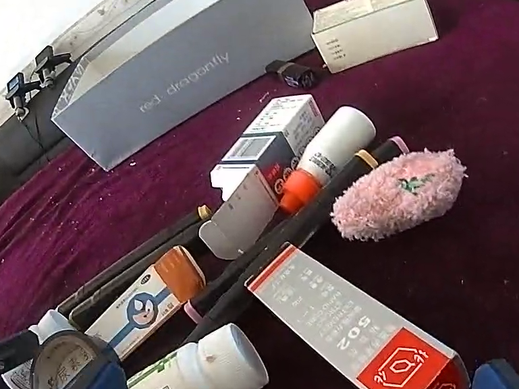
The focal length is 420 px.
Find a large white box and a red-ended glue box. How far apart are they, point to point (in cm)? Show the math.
Large white box: pixel (210, 36), depth ≈ 35.0 cm
Red-ended glue box: pixel (401, 367), depth ≈ 11.9 cm
Difference across the image ≈ 25.9 cm
Depth difference = 35.0 - 11.9 = 23.1 cm
Total distance = √(difference across the image² + depth difference²) = √(25.9² + 23.1²) = 34.7 cm
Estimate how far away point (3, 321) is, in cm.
34.3
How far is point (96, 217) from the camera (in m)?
0.376
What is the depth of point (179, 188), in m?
0.327
